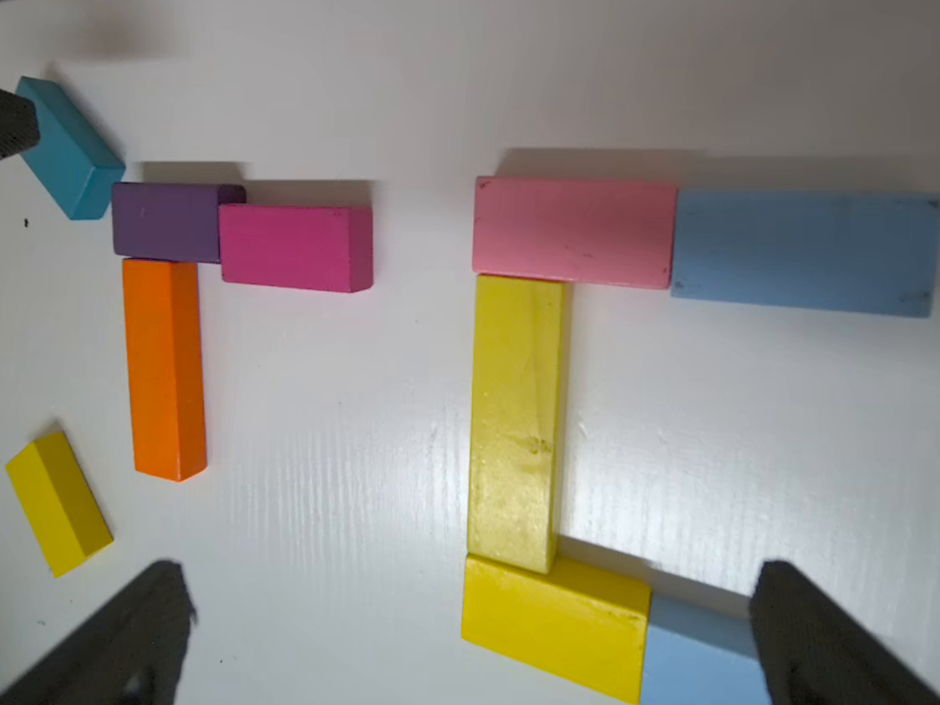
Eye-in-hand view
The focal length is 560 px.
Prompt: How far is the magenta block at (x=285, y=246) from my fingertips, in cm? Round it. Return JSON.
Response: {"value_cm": 14}

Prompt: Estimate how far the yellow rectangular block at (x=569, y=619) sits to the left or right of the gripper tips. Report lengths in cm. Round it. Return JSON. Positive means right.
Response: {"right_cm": 3}

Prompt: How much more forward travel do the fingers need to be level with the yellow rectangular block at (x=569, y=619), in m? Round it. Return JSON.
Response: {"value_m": 0.05}

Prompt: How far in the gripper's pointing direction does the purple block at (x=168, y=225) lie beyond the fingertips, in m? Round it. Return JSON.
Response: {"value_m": 0.15}

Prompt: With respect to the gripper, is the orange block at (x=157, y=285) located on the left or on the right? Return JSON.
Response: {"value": "left"}

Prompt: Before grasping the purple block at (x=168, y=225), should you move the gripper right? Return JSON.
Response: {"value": false}

